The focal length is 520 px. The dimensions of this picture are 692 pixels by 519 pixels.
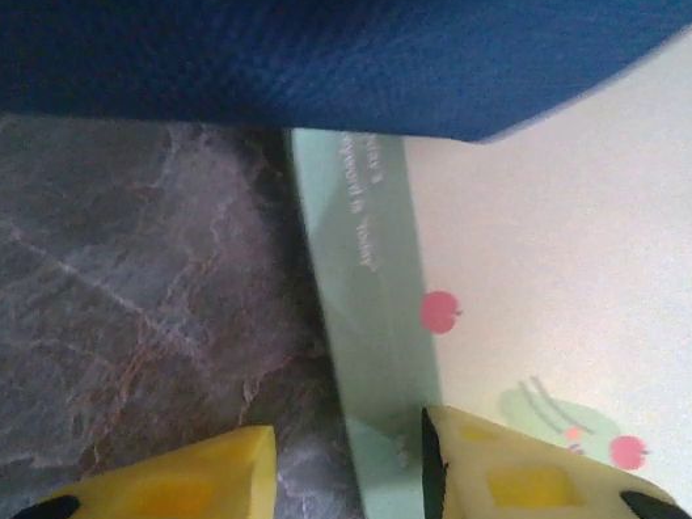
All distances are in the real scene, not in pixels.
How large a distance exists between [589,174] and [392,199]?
46 mm

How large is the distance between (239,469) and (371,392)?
0.036 m

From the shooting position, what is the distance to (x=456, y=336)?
0.349ft

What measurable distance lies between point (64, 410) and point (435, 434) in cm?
5.9

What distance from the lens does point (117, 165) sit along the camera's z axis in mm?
78

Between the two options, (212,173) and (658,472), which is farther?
(658,472)

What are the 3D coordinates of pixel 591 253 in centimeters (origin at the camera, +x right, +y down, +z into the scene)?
(5.4, -0.1, 11.3)

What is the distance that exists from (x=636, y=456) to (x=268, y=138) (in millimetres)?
114

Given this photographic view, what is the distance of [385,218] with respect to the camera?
98 mm

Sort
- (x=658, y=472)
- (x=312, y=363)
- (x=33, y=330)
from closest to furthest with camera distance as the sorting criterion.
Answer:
1. (x=33, y=330)
2. (x=312, y=363)
3. (x=658, y=472)

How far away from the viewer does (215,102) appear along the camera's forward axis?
2.95 inches

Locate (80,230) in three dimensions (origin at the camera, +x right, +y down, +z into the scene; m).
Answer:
(-0.041, -0.005, 0.078)

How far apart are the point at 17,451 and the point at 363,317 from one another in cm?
6.1

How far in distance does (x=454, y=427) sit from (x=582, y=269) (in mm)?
51

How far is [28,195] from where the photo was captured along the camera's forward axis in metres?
0.074

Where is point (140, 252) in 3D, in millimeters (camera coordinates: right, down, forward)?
(-33, -1, 82)

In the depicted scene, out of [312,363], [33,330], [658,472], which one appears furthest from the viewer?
[658,472]

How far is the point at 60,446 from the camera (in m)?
0.082

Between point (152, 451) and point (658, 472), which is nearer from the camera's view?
point (152, 451)

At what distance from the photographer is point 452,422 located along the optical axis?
0.085 m

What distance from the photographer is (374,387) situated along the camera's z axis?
0.102m

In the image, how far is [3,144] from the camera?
7.1cm

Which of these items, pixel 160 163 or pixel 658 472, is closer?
pixel 160 163
